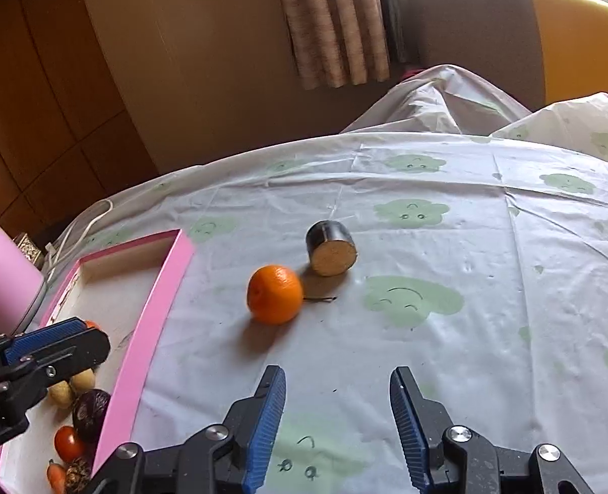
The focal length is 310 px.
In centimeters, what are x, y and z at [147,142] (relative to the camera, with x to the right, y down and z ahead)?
(-91.6, -63.3, 158.7)

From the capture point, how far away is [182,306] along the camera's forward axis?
25.8 centimetres

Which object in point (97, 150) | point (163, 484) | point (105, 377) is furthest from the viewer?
point (97, 150)

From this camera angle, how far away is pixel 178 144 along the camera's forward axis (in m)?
1.544

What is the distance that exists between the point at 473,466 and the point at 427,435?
0.68 inches

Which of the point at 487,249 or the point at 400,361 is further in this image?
the point at 487,249

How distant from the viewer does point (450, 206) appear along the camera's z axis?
25.9 cm

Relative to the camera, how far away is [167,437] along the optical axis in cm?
16.3

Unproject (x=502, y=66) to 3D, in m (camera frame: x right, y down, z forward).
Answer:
(0.556, -0.567, 0.666)

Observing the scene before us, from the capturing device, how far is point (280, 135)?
1.333 m

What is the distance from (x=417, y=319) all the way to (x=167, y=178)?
0.457 metres

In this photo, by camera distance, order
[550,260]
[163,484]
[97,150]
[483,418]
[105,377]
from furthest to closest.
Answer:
[97,150]
[105,377]
[550,260]
[483,418]
[163,484]

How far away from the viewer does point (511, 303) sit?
0.559 ft

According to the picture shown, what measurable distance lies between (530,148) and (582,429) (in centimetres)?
35.0

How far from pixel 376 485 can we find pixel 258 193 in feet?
1.050

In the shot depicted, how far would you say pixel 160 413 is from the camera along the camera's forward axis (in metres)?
0.179

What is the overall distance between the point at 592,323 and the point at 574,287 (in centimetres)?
3.4

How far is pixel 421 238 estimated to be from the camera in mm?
240

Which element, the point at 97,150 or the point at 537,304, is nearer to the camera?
the point at 537,304

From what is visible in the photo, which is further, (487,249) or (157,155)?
(157,155)

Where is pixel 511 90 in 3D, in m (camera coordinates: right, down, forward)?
(0.598, -0.506, 0.698)

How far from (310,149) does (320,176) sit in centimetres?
7.4

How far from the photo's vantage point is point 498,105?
0.538 metres
